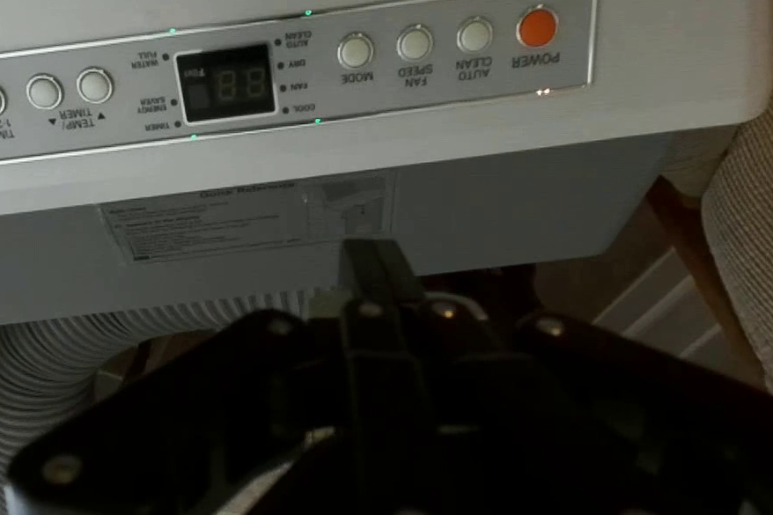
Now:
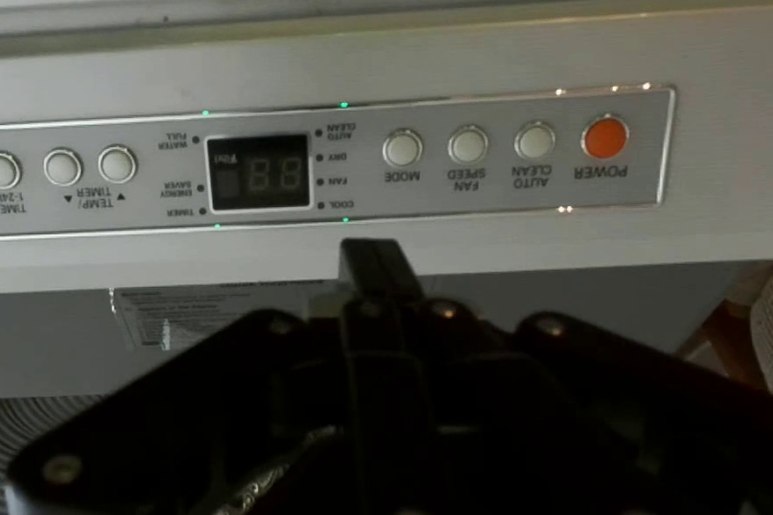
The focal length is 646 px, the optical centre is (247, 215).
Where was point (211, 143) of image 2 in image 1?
[180, 59]
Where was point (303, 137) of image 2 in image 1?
[264, 47]
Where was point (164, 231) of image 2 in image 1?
[144, 145]
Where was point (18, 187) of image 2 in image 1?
[5, 114]
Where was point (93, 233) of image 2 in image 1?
[78, 153]
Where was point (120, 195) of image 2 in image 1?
[100, 115]
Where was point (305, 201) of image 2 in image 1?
[270, 107]
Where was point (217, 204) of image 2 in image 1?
[190, 116]
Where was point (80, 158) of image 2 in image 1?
[60, 82]
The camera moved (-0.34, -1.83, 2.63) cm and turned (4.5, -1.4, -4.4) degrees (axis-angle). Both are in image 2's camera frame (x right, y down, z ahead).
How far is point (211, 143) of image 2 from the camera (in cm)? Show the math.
Same point in image 1: (180, 59)
Lens distortion: small
With the camera's turn undone = (180, 59) rotated by (-4.5, 1.4, 4.4) degrees = (207, 108)
Shift in y = 108 − 143 = -35 px
Pixels from centre = 108 − 215 = -107 px
Depth = (focal length × move down − pixels from centre × move ahead) ÷ shift = (646 × (-1.83) − (-107) × 2.63) ÷ (-35) = (-1182.18 − (-281.41)) ÷ (-35) = -900.77 ÷ (-35) = 25.7 cm
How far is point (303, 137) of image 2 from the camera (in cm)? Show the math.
Same point in image 1: (264, 47)
Lens distortion: small
With the camera's turn undone = (264, 47) rotated by (-4.5, 1.4, 4.4) degrees = (290, 102)
Shift in y = 102 − 137 = -35 px
Pixels from centre = 102 − 215 = -113 px
Depth = (focal length × move down − pixels from centre × move ahead) ÷ shift = (646 × (-1.83) − (-113) × 2.63) ÷ (-35) = (-1182.18 − (-297.19)) ÷ (-35) = -884.99 ÷ (-35) = 25.3 cm
